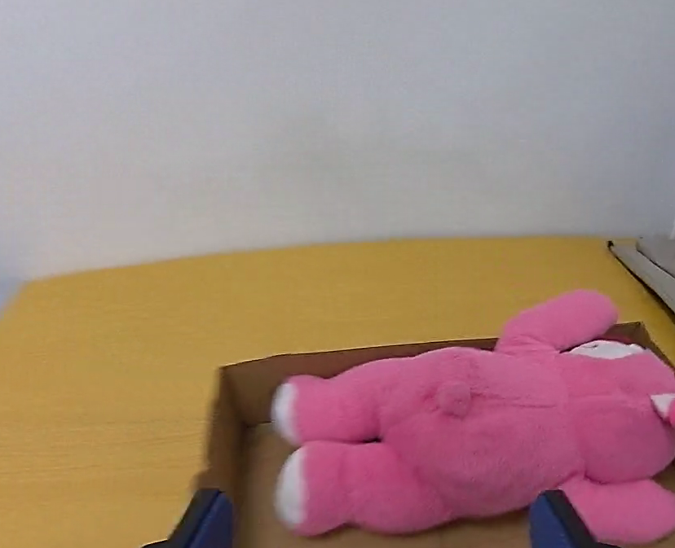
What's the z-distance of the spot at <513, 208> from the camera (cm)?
approximately 86.2 cm
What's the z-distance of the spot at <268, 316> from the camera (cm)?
approximately 66.7 cm
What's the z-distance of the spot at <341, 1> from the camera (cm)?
approximately 67.1 cm
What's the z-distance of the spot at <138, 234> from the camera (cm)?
approximately 81.2 cm
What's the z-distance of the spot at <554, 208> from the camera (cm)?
approximately 86.9 cm
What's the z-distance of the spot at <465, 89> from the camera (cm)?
approximately 75.2 cm
